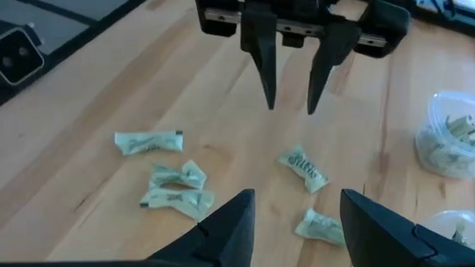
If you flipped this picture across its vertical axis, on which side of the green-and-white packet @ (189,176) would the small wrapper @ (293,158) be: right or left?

left

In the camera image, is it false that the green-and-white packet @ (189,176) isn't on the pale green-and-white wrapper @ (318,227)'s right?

no

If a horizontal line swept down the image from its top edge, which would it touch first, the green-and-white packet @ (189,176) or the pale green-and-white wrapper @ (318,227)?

the green-and-white packet

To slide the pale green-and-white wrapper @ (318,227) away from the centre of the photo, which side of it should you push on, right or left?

left

